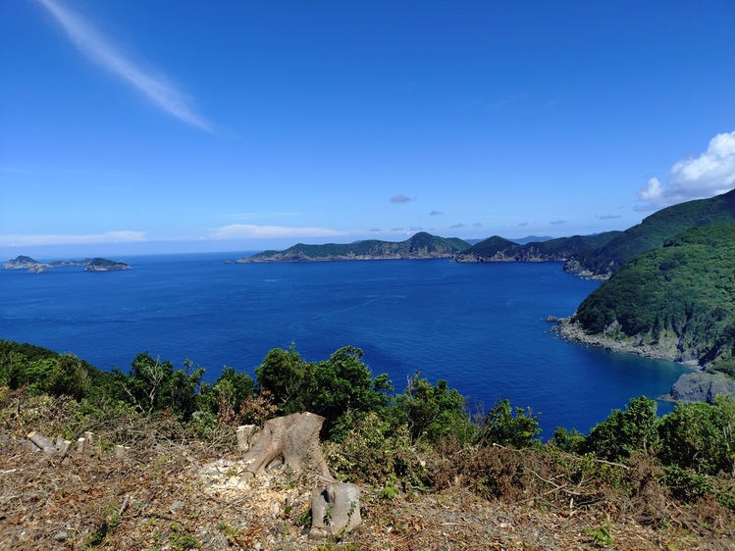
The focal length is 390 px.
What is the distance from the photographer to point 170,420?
506 inches

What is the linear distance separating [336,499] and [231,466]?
3755 mm

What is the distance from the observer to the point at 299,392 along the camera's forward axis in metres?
23.0

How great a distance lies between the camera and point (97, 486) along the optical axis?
8.75 meters

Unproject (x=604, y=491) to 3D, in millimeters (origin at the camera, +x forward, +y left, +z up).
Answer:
(9020, -5566, -5106)

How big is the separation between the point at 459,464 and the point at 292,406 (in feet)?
41.6

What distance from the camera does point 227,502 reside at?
8.52 m

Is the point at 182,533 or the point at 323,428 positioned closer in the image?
the point at 182,533

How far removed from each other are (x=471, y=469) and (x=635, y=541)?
12.4ft

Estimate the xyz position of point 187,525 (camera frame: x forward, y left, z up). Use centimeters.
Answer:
(775, 361, -508)

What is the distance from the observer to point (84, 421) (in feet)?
40.0

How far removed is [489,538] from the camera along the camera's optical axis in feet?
24.3

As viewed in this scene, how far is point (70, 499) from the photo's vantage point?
327 inches

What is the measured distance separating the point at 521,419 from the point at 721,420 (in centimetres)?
824

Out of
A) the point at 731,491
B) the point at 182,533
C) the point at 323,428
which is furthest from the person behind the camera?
the point at 323,428

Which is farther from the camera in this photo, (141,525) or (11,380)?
(11,380)

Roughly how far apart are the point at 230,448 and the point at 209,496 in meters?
2.60

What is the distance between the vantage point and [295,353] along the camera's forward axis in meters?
25.0

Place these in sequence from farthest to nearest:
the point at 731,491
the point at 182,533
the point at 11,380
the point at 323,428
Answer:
the point at 11,380 > the point at 323,428 > the point at 731,491 > the point at 182,533

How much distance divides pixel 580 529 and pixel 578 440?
1477 centimetres

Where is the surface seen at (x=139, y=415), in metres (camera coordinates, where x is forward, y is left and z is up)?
(13.68, 8.07, -5.01)

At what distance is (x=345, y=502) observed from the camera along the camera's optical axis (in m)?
7.82

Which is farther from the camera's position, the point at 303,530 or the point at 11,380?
the point at 11,380
